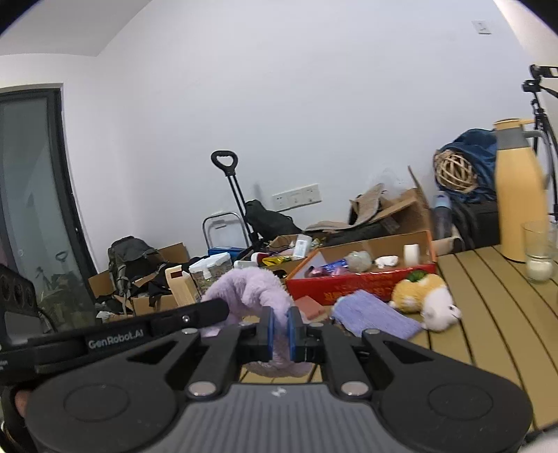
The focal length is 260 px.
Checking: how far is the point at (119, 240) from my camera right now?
The camera is 162.2 centimeters from the point at (119, 240).
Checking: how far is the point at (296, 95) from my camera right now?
The camera is 111.8 centimeters from the point at (296, 95).
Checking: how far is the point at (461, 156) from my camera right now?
The camera is 79.1 centimeters from the point at (461, 156).
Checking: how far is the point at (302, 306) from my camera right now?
The camera is 51.5 centimeters from the point at (302, 306).
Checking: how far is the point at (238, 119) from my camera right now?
The camera is 126.7 centimeters from the point at (238, 119).
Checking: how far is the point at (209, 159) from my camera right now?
The camera is 140.7 centimeters from the point at (209, 159).
